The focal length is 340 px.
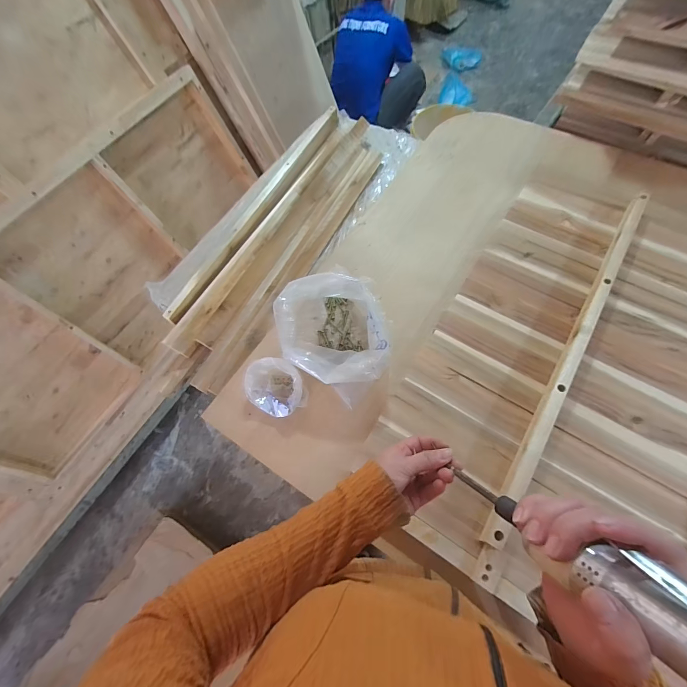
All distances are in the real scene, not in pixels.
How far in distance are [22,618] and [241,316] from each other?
1312mm

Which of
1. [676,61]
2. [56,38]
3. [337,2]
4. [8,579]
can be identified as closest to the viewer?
[676,61]

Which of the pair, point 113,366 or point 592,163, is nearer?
point 592,163

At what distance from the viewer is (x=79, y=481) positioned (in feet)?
3.718

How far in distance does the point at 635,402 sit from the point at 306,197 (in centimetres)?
78.7

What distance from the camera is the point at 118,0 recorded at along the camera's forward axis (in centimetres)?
96.0

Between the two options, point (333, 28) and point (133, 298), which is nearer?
point (133, 298)

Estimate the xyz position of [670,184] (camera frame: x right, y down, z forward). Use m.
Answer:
(0.777, -0.377, 0.805)

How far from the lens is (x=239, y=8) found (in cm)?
110.0

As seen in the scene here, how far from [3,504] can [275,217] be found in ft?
3.894

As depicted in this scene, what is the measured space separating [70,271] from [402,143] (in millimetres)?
1077

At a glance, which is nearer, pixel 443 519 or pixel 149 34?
pixel 443 519

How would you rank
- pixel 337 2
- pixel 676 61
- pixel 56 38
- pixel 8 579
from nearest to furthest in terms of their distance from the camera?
pixel 676 61
pixel 56 38
pixel 8 579
pixel 337 2

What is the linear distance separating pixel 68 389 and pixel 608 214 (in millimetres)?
1579

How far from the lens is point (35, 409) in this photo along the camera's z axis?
1047 millimetres

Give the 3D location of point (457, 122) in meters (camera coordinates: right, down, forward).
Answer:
(0.315, -0.607, 0.933)

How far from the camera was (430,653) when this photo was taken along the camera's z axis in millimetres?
199

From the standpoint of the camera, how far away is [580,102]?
86.1 cm

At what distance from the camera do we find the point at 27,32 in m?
0.873

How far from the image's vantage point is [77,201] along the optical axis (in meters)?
1.021

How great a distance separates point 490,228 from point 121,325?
3.974ft

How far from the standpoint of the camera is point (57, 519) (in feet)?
3.593

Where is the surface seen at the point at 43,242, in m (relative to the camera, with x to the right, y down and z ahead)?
(-0.860, -0.291, 0.973)
